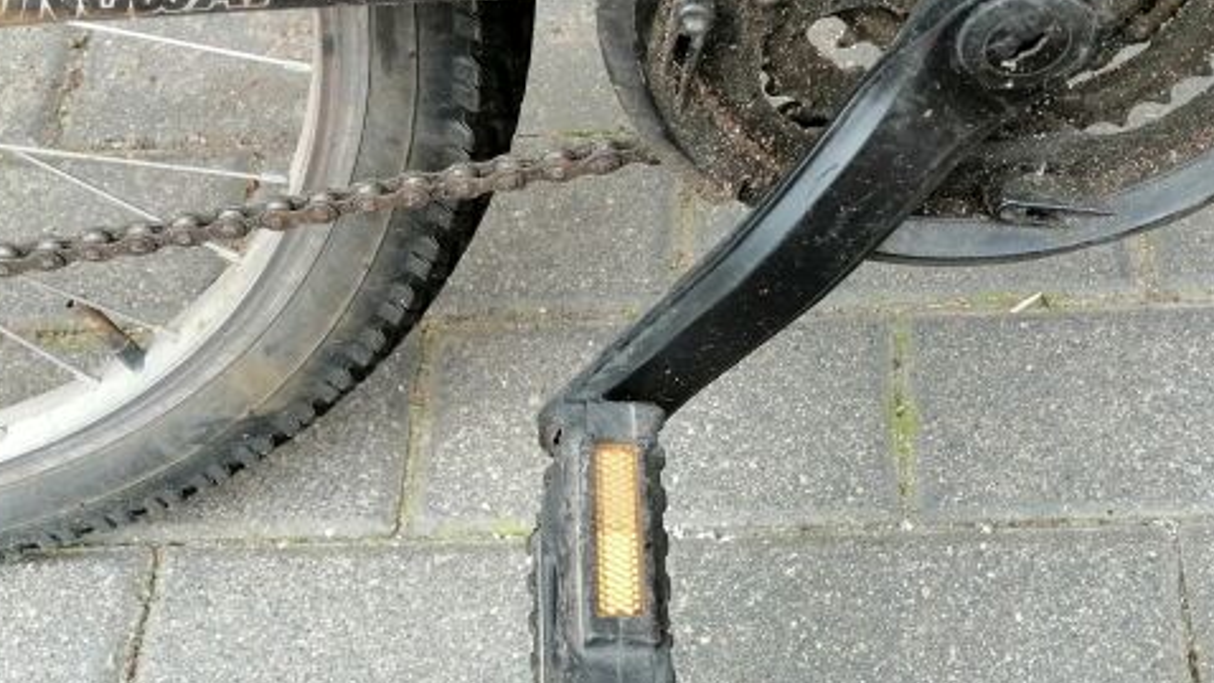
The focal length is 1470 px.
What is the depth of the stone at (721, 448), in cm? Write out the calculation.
Edges: (427, 428), (885, 425)
Real size ≈ 19.7 cm
Size in pixels = √((885 - 427)² + (428 - 425)²) = 458 px
Depth = focal length · real size / size in pixels = 1470 · 19.7 / 458 = 63.2 cm
